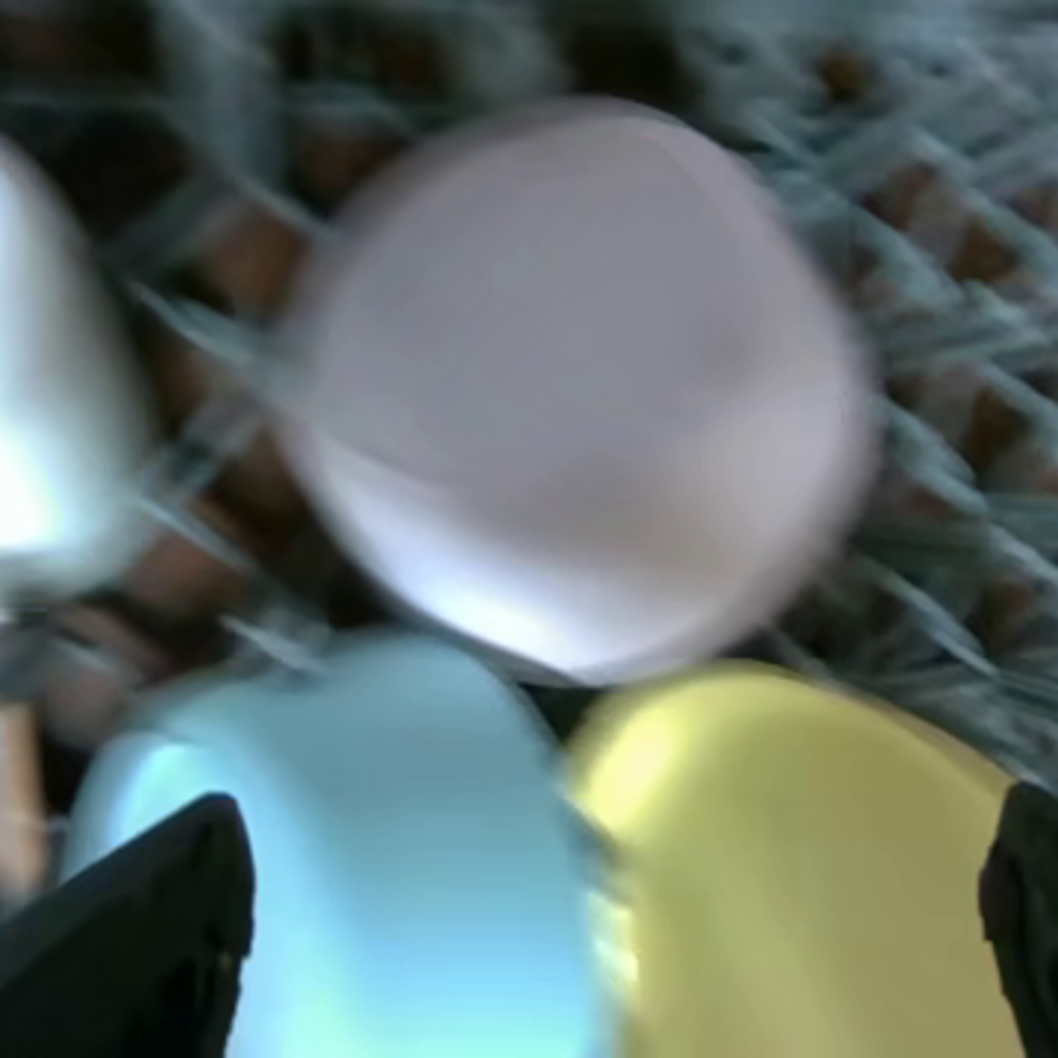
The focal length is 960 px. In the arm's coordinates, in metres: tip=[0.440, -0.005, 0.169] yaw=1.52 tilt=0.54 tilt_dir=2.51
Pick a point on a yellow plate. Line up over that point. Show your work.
Yellow plate: pixel (797, 809)
Going straight down, the gripper lands at: (474, 735)
Gap right in the picture ~ 0.071 m
Gap up in the picture ~ -0.022 m
Picture right, in the arm's axes = (cos(yaw), sin(yaw)) = (cos(1.52), sin(1.52)) = (0.051, 0.999)
Picture up, in the arm's axes = (-sin(yaw), cos(yaw)) = (-0.999, 0.051)
Move = gap right * picture right + gap up * picture up = 0.071 * (0.051, 0.999) + (-0.022) * (-0.999, 0.051) = (0.026, 0.070) m
New position = tip + move = (0.440, -0.005) + (0.026, 0.070) = (0.466, 0.065) m
Distance to move = sqrt(0.026**2 + 0.070**2) = 0.075 m
Already lined up (within 0.02 m)? 0.075 >= 0.02, so no
